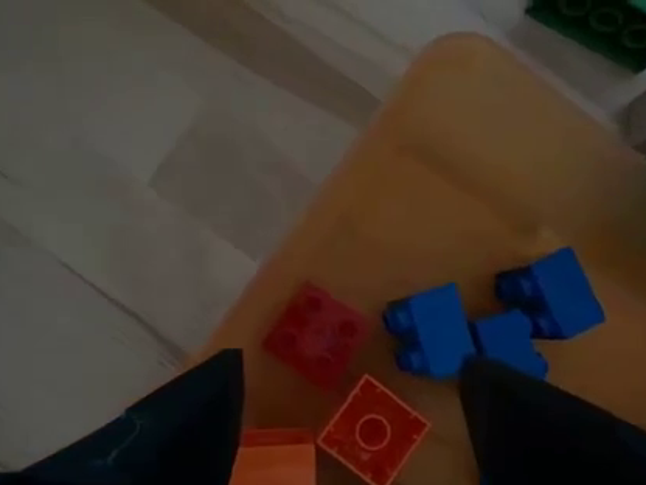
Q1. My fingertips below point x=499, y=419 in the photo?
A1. No.

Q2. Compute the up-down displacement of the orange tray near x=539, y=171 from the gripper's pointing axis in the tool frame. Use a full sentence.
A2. The vertical component of the orange tray's offset from the gripper axis, in the wrist image, is 2.7cm up.

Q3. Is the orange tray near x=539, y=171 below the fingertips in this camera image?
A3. No.

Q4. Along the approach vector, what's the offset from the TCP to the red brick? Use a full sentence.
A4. The gripper's remaining advance to be level with the red brick is 7.6cm.

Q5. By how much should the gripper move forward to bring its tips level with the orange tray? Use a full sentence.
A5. Along the tool axis, the orange tray sits beyond the tool tip by 10.2cm.

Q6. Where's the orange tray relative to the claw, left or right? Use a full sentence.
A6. In this image, the orange tray sits on the gripper's right.

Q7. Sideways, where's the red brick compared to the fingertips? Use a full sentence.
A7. The left/right displacement of the red brick relative to the tool tip is 0.8cm left.

